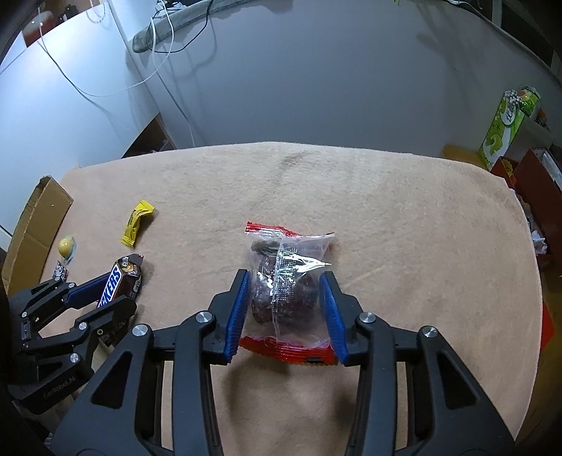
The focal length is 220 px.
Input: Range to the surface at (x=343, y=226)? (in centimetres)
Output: 14
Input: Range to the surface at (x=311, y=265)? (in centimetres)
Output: 10
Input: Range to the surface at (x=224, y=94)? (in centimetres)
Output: 53
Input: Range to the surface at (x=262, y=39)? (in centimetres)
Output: 38
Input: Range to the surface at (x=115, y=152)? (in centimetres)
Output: 48
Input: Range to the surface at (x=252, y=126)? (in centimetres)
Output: 62
